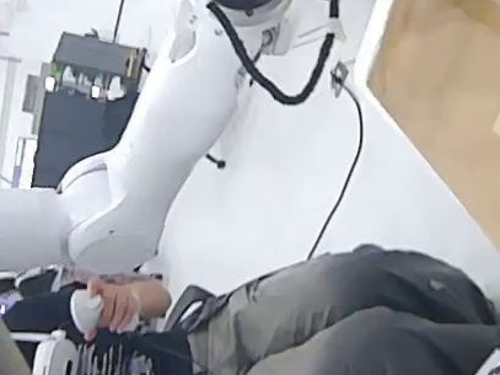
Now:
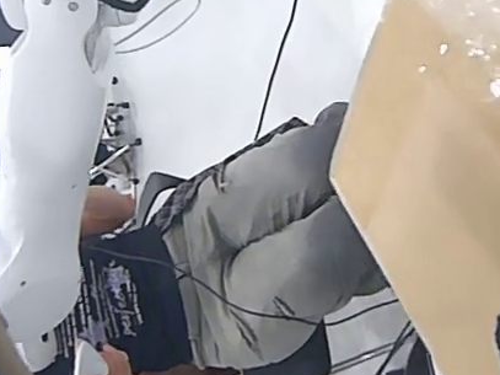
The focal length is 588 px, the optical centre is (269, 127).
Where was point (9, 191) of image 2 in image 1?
[128, 170]
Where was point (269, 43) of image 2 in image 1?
[308, 223]
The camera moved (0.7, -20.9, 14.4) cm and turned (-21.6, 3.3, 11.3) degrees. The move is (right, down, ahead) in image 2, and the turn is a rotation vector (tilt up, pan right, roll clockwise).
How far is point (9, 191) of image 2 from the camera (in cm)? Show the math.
Match in image 1: (128, 170)
Lens distortion: small
With the camera's turn undone = (128, 170) rotated by (21.6, -3.3, -11.3) degrees = (75, -24)
Parallax in y = -24 - 191 = -215 px
Pixels from centre = -24 - 127 = -151 px
Depth = (focal length * move down - pixels from centre * move ahead) / parallax = (588 * (-20.9) - (-151) * 14.4) / (-215) = (-12289.2 - (-2174.4)) / (-215) = -10114.8 / (-215) = 47.0 cm
